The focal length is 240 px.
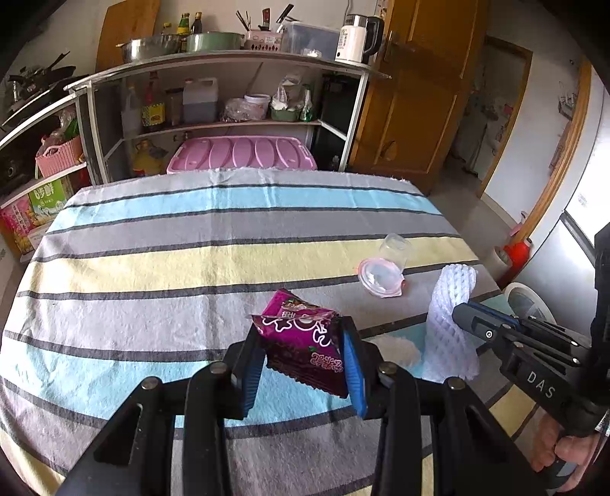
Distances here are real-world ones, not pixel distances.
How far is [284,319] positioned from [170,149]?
115.4cm

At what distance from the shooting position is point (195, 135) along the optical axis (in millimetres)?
887

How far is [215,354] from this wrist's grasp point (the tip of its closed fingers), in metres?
0.061

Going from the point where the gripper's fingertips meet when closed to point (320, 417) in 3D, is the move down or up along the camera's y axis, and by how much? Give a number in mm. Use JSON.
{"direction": "down", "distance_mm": 59}

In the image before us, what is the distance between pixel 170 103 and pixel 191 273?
101.6 cm

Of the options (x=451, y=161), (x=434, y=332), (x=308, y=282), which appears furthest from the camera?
(x=451, y=161)

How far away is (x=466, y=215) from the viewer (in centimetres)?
154.7

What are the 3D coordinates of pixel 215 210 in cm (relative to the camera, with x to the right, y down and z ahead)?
(-9.1, -5.6, 23.5)

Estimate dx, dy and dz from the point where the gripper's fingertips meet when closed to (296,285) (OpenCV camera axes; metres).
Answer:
(-0.003, -0.016, 0.055)

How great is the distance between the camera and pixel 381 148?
3.587 feet

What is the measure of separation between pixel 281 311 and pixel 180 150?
0.933 meters

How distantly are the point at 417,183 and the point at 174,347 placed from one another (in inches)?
64.25

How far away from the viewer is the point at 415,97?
892 mm

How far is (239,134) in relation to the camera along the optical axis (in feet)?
3.195

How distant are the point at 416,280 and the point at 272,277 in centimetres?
13.8

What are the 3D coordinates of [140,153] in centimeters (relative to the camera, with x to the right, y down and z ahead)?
(-77.0, -52.2, 83.5)

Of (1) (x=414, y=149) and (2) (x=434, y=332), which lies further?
(1) (x=414, y=149)

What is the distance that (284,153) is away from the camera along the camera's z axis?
2.743 feet

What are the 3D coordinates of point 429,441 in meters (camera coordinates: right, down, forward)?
(0.088, 0.123, 0.107)

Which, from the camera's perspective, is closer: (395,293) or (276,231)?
(395,293)

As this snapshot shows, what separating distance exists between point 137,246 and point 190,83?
3.143ft

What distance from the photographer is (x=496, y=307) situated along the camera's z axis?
0.199m

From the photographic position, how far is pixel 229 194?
0.259 m

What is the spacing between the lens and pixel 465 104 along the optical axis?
0.968 m

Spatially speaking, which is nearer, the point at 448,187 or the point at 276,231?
the point at 276,231

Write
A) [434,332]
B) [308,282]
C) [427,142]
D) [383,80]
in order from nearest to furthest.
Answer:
[434,332], [308,282], [383,80], [427,142]

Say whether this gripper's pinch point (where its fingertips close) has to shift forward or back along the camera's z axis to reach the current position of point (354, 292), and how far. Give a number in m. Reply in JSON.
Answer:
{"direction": "forward", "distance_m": 0.060}
